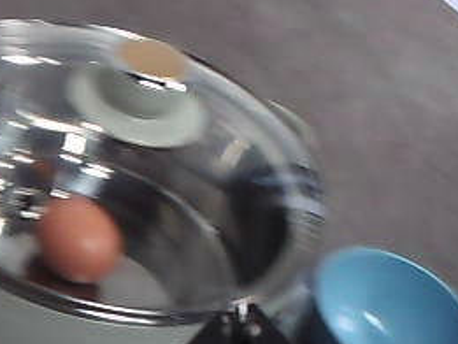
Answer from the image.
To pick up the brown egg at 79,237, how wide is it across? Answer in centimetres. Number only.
5.0

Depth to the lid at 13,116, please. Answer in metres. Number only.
0.477

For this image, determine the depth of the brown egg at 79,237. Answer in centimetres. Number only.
46.7

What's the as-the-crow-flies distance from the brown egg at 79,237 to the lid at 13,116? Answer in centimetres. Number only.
8.4

